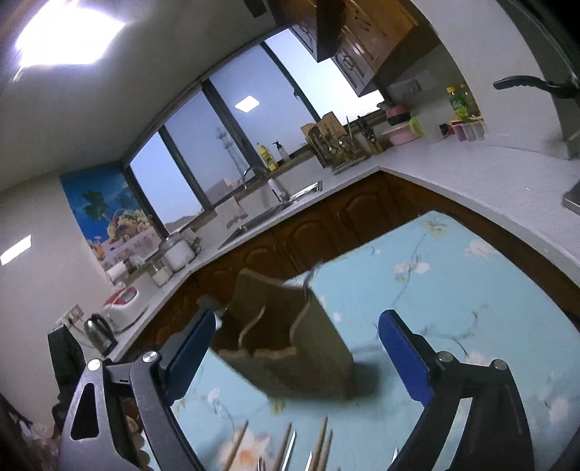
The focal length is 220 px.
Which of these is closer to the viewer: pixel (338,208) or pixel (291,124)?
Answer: Pixel (338,208).
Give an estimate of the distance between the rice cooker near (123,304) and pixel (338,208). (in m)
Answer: About 1.29 metres.
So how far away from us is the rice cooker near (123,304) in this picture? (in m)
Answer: The camera is 0.93 metres from the rice cooker near (123,304).
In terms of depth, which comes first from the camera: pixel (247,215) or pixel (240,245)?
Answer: The nearer one is pixel (240,245).
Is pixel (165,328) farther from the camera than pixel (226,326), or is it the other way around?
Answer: Pixel (165,328) is the farther one.
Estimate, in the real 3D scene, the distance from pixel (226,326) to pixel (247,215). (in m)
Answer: Approximately 1.52 metres.
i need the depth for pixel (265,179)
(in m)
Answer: Approximately 1.59 metres.
